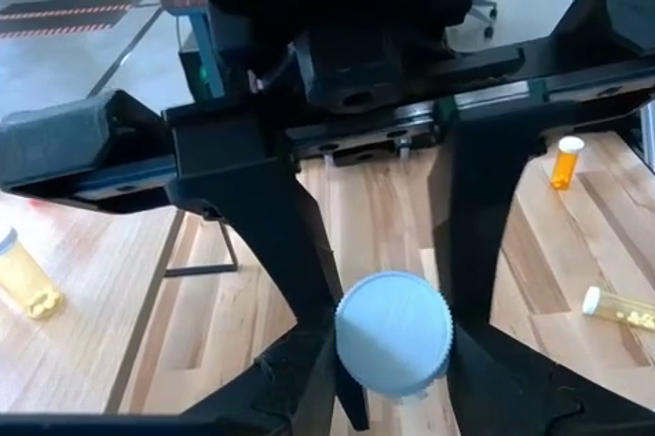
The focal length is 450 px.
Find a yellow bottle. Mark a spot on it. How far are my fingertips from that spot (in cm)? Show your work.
Where the fingertips would meet: pixel (397, 329), depth ≈ 11.0 cm
Yellow bottle: pixel (571, 145), depth ≈ 51.8 cm
Ahead = object depth - fingertip depth = 51.8 - 11.0 = 40.8 cm
Right of the fingertips ≈ 24.1 cm
Down from the fingertips ≈ -14.3 cm
Straight-line distance = sqrt(ahead^2 + right^2 + down^2) = sqrt(40.8^2 + 24.1^2 + (-14.3)^2) = 49.5 cm
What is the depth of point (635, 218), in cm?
50.8
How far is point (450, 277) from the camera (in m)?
0.122
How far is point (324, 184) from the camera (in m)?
0.599
